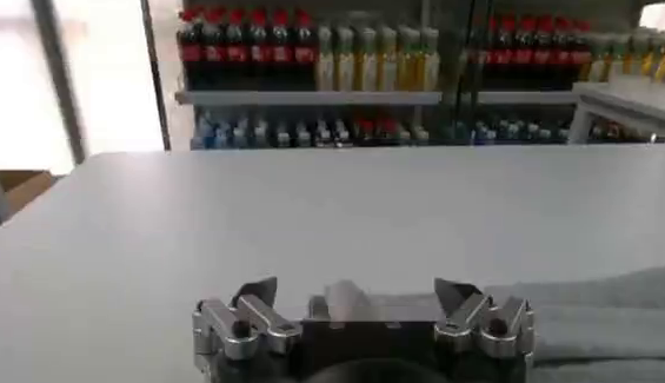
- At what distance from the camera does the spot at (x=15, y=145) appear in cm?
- 191 cm.
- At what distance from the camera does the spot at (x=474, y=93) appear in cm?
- 123 cm.
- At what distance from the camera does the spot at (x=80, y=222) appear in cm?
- 38 cm.
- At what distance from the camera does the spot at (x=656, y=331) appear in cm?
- 27 cm.
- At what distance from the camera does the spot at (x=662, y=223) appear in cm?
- 41 cm.
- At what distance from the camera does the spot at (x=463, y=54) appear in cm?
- 120 cm.
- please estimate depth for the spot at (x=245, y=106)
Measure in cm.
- Approximately 151 cm.
